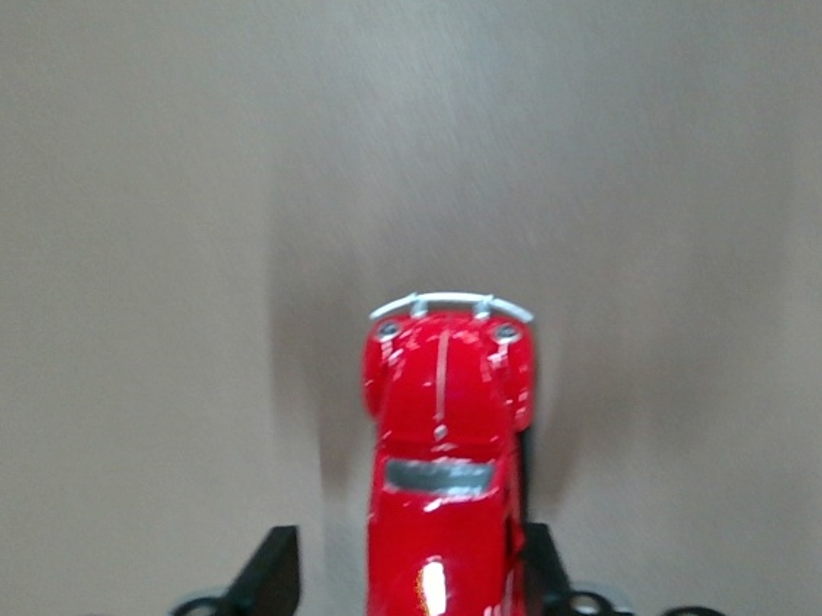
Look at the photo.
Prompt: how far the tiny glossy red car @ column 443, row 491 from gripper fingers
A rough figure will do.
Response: Distance is 5 centimetres.

